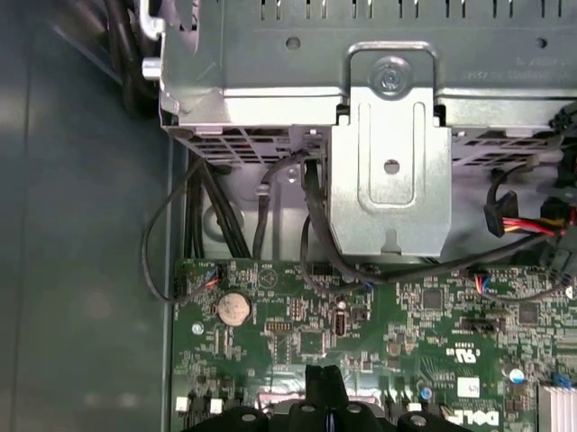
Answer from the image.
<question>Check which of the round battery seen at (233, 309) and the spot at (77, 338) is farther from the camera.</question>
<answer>That would be the round battery seen at (233, 309).</answer>
